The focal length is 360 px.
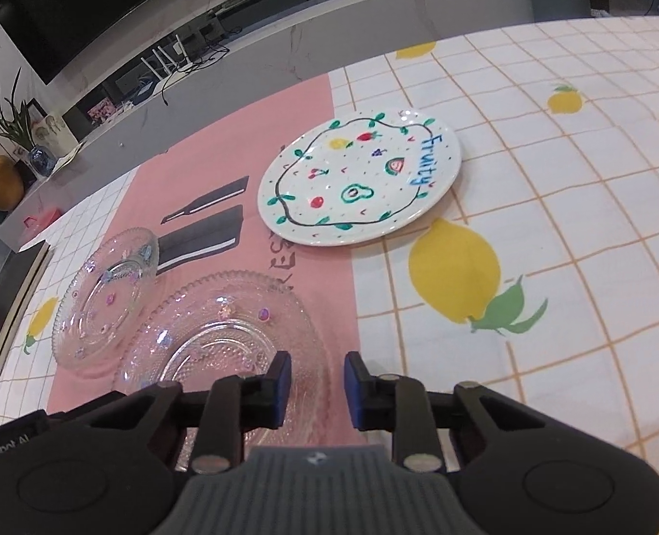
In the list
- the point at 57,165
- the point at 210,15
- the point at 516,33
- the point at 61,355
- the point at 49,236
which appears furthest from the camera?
the point at 57,165

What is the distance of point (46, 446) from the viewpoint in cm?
4.7

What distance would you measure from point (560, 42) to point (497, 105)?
0.559ft

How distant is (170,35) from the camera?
4.020 ft

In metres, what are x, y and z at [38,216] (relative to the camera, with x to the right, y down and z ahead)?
(-1.599, -0.292, 1.507)

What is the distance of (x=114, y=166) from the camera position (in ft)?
4.716

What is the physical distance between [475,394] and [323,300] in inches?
4.95

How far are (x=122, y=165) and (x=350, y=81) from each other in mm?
1491

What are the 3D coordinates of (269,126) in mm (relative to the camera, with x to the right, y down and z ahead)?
(-63, -149, 357)

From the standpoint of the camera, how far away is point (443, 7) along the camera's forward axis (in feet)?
3.449

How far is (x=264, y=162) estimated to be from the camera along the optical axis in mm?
314

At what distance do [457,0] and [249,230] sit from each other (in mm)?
1351

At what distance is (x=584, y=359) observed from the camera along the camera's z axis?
0.420 feet

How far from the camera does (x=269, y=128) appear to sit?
0.353 metres

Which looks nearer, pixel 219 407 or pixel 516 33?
pixel 219 407

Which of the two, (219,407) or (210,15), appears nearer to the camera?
(219,407)

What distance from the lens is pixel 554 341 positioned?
0.455 feet

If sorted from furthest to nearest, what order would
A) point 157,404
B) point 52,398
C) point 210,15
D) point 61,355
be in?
point 210,15 > point 61,355 > point 52,398 > point 157,404

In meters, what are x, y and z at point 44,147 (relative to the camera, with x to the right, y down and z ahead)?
(-1.513, -0.653, 1.413)

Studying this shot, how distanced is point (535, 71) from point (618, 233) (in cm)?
20.0

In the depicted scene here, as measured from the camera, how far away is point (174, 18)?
1.179 metres

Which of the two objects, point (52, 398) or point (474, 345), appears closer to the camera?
point (474, 345)

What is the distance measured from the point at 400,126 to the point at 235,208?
14.6 cm
